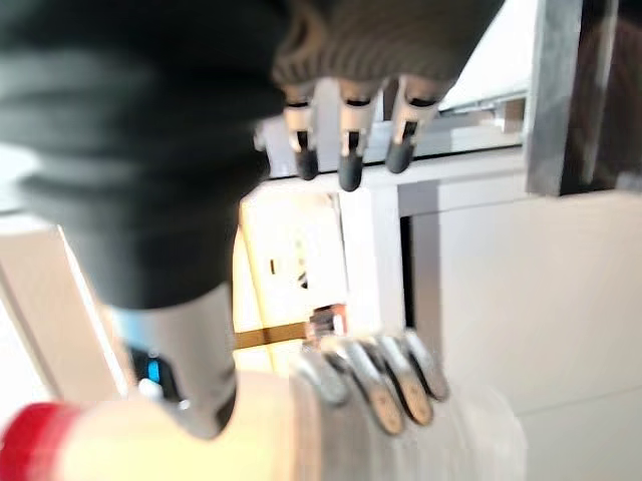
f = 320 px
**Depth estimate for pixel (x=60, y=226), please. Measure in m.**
roughly 0.056 m

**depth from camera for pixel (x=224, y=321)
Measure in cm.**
roughly 7.9 cm

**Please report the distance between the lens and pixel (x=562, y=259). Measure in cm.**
roughly 49.8 cm

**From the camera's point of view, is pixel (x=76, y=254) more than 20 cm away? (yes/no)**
no

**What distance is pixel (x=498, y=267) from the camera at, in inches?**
roughly 19.3 in

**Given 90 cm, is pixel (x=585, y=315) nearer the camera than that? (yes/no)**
yes

